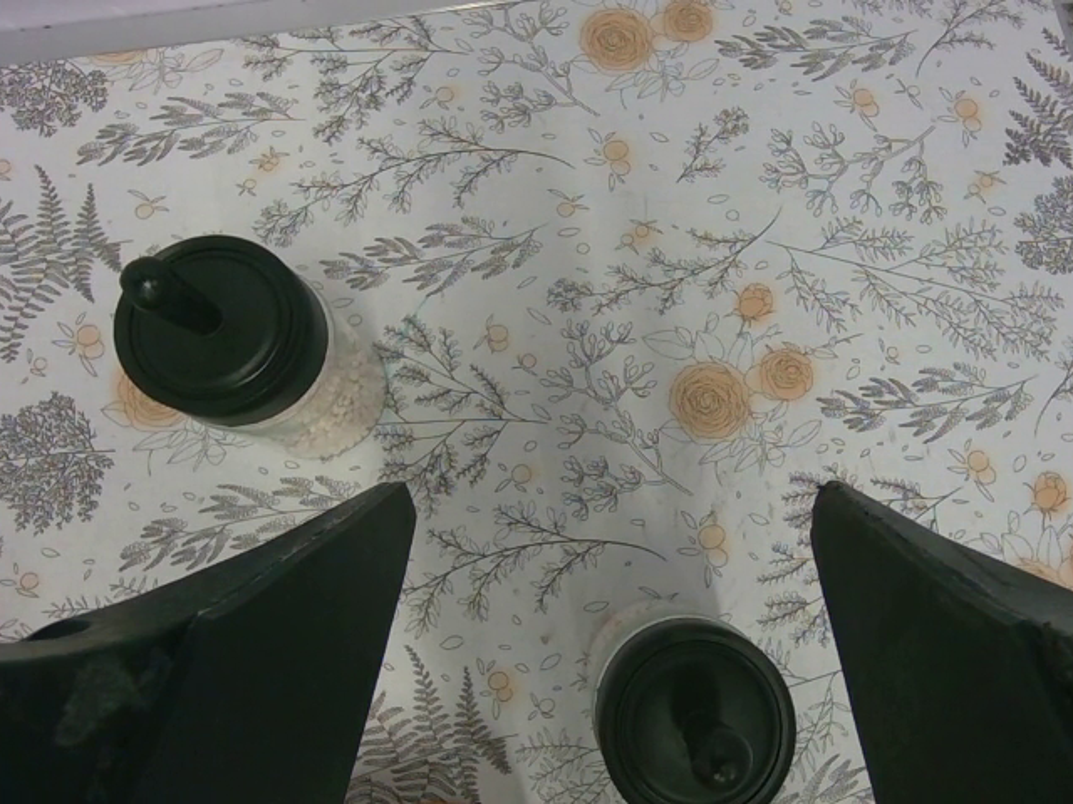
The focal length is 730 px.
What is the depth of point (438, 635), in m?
0.33
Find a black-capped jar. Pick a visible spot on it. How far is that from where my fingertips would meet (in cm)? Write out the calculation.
Where the fingertips would meet: pixel (608, 499), depth ≈ 14.9 cm
Black-capped jar: pixel (237, 350), depth ≈ 23.5 cm
Forward = object depth - fingertip depth = 23.5 - 14.9 = 8.6 cm
Right of the fingertips ≈ -12.1 cm
Down from the fingertips ≈ -3.8 cm
Total distance = sqrt(forward^2 + right^2 + down^2) = sqrt(8.6^2 + (-12.1)^2 + (-3.8)^2) = 15.3 cm
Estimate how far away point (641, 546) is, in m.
0.34
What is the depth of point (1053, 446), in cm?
36.0
